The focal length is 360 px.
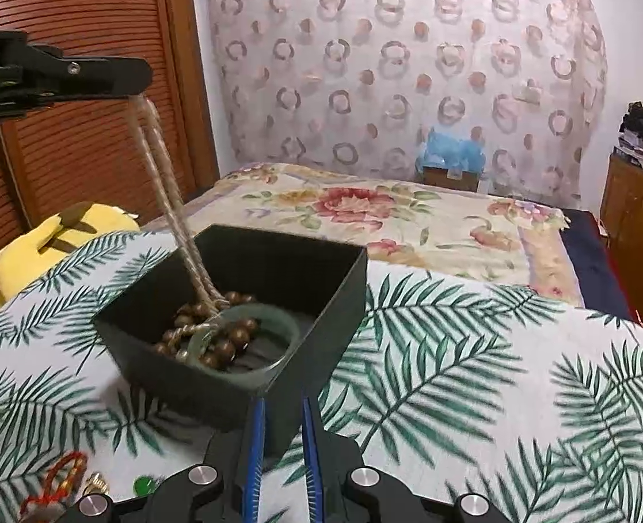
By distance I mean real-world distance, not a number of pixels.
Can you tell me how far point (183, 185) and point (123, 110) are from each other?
0.424 m

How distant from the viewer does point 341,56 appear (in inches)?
70.70

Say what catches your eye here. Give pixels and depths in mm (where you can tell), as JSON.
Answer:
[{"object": "red-and-gold braided bracelet", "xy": [58, 485]}, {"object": "palm-leaf printed cloth", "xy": [487, 393], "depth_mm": 188}, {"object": "smooth green bangle", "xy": [254, 344]}, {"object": "yellow plush toy", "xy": [55, 254]}, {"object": "pale twisted cord", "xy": [170, 203]}, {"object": "dark green box", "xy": [320, 300]}]

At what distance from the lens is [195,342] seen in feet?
0.669

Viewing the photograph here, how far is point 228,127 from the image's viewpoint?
2.222 meters

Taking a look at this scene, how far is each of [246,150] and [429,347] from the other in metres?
2.275

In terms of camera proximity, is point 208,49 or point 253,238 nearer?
point 253,238

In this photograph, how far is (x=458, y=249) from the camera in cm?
92.8

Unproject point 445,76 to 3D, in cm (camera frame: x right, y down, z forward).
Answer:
(69.4, -103.7, 168.9)

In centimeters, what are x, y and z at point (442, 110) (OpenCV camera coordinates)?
(69.0, -86.3, 179.5)

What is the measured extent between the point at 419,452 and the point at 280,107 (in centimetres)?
219.5

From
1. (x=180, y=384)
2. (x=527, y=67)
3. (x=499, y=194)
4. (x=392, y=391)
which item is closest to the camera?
(x=180, y=384)

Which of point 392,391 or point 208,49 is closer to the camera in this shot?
point 392,391

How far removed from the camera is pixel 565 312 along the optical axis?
24.4 cm

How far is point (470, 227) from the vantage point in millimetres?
1045

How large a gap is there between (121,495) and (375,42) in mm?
2119

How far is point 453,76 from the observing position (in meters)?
1.673

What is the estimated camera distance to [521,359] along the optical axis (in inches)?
8.20
